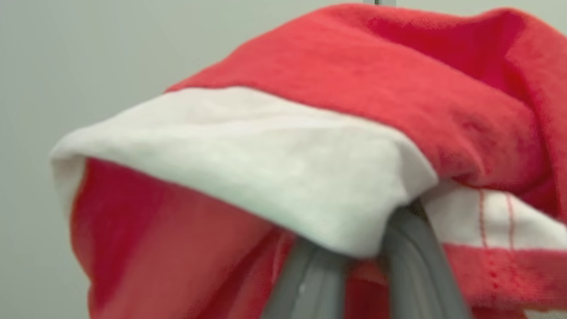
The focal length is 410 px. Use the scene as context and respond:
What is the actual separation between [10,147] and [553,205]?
792 mm

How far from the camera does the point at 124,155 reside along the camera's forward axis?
0.290ft

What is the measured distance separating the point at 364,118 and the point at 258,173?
21mm

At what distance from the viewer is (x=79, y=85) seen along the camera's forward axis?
71.7 cm

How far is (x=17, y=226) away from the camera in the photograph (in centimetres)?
74.6

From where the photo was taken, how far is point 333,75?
83mm

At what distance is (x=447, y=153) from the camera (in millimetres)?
74

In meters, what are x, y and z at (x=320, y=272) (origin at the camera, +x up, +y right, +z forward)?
(-0.018, 0.006, 0.068)

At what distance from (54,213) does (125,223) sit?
73.3cm

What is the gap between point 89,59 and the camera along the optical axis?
71.1 cm

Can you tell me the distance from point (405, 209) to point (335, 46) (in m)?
0.039

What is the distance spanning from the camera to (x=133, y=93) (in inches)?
29.40

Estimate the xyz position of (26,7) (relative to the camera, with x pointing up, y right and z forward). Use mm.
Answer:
(230, -385, 662)

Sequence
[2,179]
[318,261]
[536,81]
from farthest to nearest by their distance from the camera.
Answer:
[2,179] → [536,81] → [318,261]

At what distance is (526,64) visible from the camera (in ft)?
0.309

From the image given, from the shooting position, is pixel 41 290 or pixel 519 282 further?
pixel 41 290

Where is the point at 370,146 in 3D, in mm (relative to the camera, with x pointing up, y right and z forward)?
(2, 15, 70)

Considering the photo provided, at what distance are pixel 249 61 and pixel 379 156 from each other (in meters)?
0.039

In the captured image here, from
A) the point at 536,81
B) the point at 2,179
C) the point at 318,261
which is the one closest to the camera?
the point at 318,261

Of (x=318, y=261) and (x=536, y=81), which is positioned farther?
(x=536, y=81)

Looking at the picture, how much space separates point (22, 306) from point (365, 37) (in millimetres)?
875

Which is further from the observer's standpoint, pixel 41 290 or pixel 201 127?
pixel 41 290

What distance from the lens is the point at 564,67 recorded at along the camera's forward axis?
90 millimetres
